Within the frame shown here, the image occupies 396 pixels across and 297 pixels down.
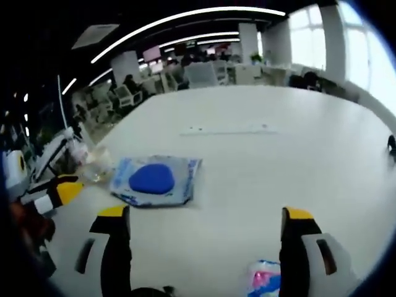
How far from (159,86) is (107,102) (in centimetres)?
159.6

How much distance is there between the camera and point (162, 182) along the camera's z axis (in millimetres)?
246

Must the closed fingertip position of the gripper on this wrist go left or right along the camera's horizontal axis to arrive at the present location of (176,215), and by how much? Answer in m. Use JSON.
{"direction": "left", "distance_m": 0.058}

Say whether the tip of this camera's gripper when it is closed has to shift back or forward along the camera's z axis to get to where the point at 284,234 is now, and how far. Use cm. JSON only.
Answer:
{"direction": "back", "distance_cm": 6.1}

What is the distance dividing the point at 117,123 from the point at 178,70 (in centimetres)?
205.4

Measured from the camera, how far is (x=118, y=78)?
353.5 centimetres

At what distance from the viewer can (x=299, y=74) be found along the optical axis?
1931 millimetres

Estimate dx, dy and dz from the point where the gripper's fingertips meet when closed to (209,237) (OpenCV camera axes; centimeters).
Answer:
(-0.4, 7.6, 3.8)

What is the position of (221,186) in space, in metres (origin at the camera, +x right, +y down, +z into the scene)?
(0.033, 0.066, 0.238)

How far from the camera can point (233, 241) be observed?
6.11 inches

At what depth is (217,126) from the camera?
40.1 cm

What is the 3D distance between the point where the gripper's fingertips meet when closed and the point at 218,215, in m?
0.083

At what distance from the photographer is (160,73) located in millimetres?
2987

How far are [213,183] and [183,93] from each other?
72.3 cm

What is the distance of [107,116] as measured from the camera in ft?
10.451

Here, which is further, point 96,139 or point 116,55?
point 116,55

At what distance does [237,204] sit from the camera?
0.202m

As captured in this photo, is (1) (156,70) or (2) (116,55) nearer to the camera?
(1) (156,70)

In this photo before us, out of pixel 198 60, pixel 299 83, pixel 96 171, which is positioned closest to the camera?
pixel 96 171

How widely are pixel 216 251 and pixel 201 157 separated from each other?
203 mm

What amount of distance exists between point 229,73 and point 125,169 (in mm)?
3096

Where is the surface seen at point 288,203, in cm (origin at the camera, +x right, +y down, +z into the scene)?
(14.6, 9.1, 18.1)

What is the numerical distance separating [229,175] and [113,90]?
3553mm

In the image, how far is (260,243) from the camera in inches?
5.68

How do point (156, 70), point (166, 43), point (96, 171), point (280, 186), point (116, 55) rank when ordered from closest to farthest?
point (280, 186) → point (96, 171) → point (156, 70) → point (116, 55) → point (166, 43)

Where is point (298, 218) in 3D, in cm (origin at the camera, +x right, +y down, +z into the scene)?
(7.1, 5.1, 7.0)

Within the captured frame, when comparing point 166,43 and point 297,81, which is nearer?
point 297,81
